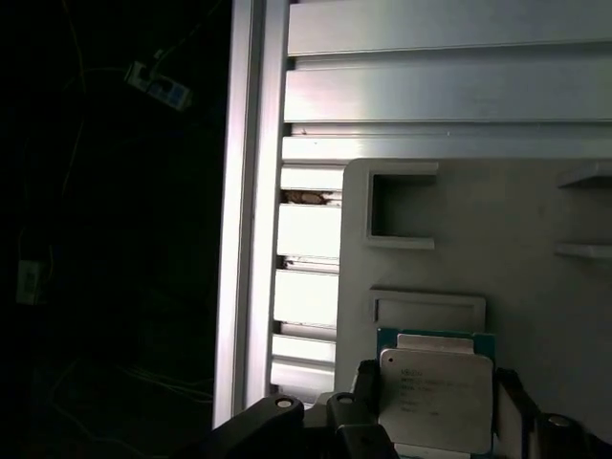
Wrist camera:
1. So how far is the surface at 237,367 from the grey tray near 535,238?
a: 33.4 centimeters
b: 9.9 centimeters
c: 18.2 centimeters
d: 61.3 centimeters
c
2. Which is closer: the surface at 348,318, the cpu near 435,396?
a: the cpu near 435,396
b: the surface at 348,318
a
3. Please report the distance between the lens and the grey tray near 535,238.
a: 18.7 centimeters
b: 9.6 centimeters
a
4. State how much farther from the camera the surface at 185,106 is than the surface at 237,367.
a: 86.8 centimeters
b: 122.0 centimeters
a
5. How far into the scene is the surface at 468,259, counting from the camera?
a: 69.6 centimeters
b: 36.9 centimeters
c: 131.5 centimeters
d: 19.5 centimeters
d
